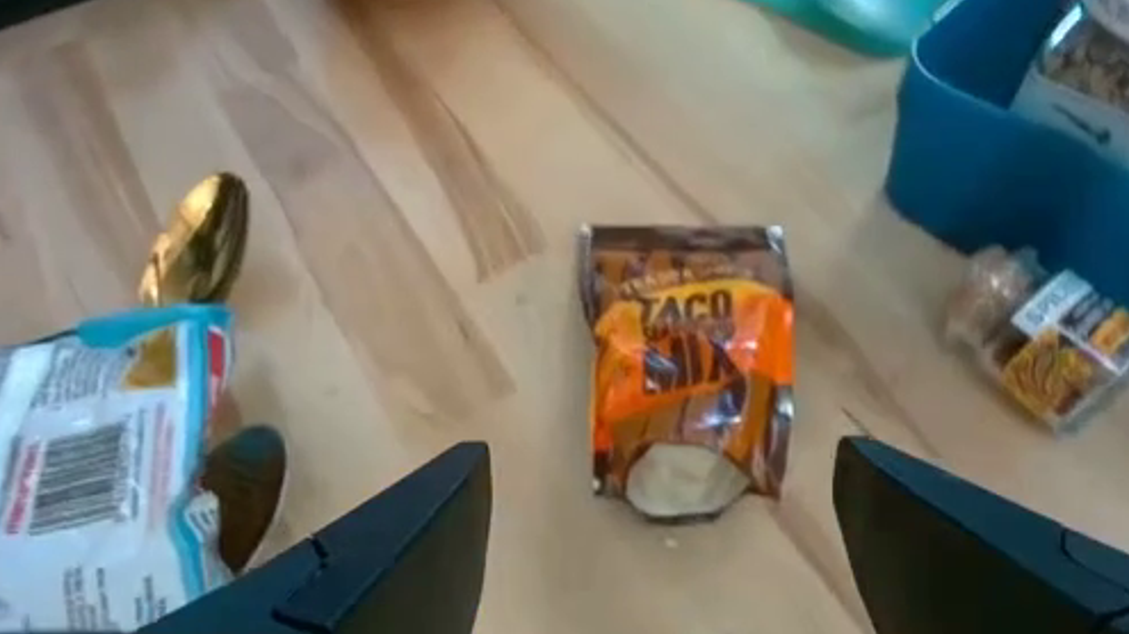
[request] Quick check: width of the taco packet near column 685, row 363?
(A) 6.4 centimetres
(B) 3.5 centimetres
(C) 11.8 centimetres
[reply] (A) 6.4 centimetres
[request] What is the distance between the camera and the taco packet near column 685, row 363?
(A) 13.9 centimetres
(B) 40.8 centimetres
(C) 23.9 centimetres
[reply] (C) 23.9 centimetres
